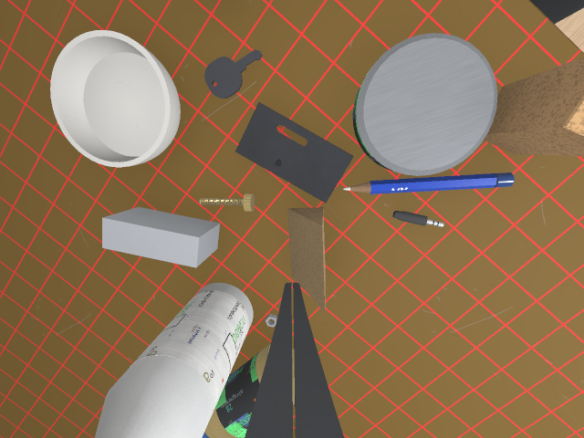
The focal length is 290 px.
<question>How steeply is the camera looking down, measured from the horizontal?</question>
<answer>around 75 degrees</answer>
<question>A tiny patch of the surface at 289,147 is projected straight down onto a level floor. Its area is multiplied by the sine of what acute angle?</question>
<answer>around 90 degrees</answer>
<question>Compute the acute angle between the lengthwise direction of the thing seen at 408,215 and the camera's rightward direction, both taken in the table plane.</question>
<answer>around 12 degrees</answer>
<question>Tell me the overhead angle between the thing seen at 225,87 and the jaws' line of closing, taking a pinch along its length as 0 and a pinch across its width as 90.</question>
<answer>around 28 degrees</answer>
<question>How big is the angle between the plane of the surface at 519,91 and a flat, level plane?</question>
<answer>around 90 degrees</answer>
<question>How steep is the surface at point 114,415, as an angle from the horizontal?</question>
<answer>around 63 degrees</answer>
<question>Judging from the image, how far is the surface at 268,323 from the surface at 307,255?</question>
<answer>around 4 inches</answer>
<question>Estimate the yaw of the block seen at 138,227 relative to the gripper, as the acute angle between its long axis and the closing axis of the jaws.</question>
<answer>around 10 degrees</answer>
